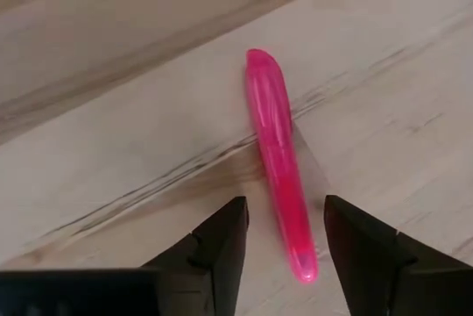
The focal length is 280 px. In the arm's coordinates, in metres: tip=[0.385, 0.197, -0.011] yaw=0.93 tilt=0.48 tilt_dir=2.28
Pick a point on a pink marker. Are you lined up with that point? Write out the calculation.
Pink marker: at (278, 148)
Going straight down, the gripper lands at: (289, 206)
Offset right in the picture ≈ -0.007 m
Offset up in the picture ≈ 0.021 m
Picture right, in the arm's axes = (cos(yaw), sin(yaw)) = (cos(0.93), sin(0.93)) = (0.598, 0.802)
Picture up, in the arm's axes = (-sin(yaw), cos(yaw)) = (-0.802, 0.598)
Move = offset right * picture right + offset up * picture up = -0.007 * (0.598, 0.802) + 0.021 * (-0.802, 0.598) = (-0.021, 0.007) m
Goal = tip + move = (0.385, 0.197) + (-0.021, 0.007) = (0.364, 0.204) m
Length of the move = sqrt((-0.021)^2 + 0.007^2) = 0.022 m
Lined up (within 0.02 m)? 0.022 >= 0.02, so no
